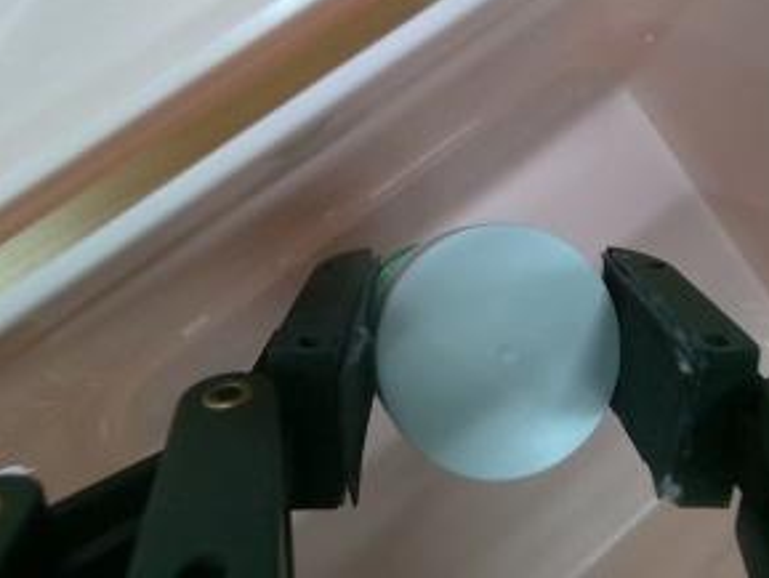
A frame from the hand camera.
Find the true width of the small round white disc.
0.034 meters.
Looking at this photo, what's the depth of the small round white disc?
0.077 meters.
